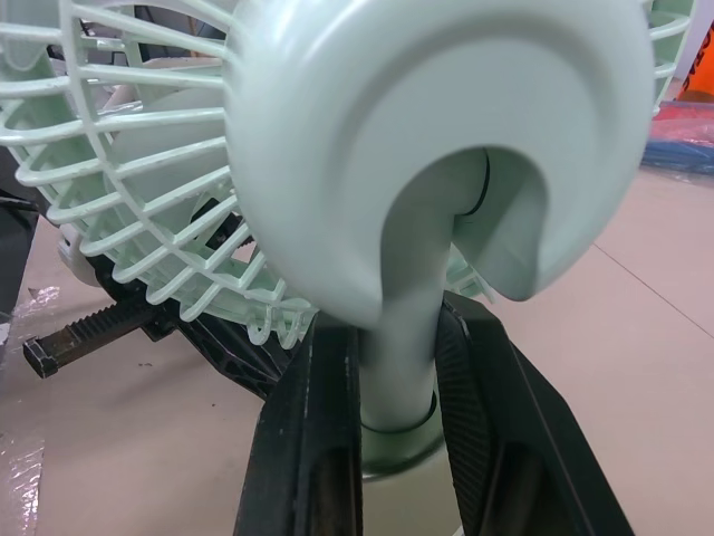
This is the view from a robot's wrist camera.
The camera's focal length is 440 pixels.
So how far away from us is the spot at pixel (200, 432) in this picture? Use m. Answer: 0.203
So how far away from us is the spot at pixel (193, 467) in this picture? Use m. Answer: 0.190
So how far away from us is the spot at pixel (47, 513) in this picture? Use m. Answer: 0.178
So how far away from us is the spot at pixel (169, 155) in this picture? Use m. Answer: 0.069
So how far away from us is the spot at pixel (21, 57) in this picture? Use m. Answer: 0.071
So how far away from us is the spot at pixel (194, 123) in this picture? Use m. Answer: 0.068
